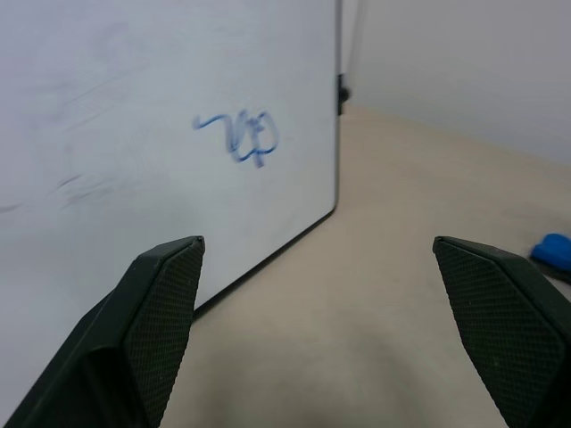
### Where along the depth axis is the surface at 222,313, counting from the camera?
19.5 centimetres

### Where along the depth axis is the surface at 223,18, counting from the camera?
15.9 centimetres

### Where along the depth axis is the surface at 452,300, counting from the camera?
9.7 centimetres

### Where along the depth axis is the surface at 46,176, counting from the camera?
11.0 centimetres

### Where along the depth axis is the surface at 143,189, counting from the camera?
14.1 centimetres

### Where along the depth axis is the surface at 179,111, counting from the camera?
15.0 centimetres

